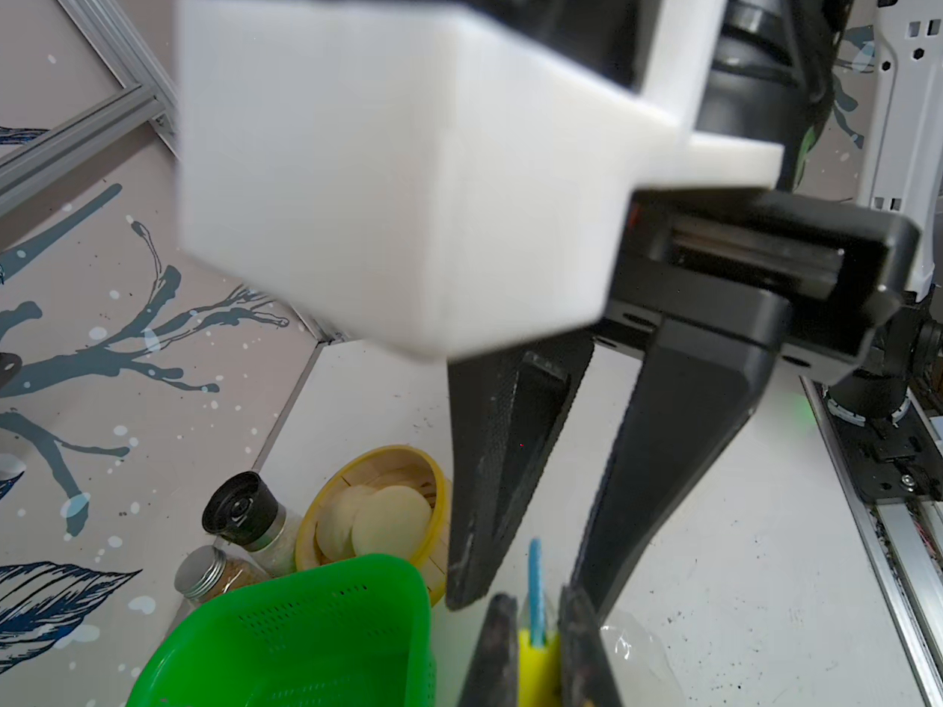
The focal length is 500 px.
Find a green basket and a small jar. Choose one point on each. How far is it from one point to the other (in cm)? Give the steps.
Green basket: at (287, 687), depth ≈ 48.1 cm
Small jar: at (247, 516), depth ≈ 48.5 cm
Difference across the image ≈ 15.7 cm
Depth difference = 48.5 - 48.1 = 0.4 cm
Straight-line distance = √(difference across the image² + depth difference²) = √(15.7² + 0.4²) = 15.7 cm
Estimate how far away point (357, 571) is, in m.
0.434
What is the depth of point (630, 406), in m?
0.109
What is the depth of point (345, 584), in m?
0.437
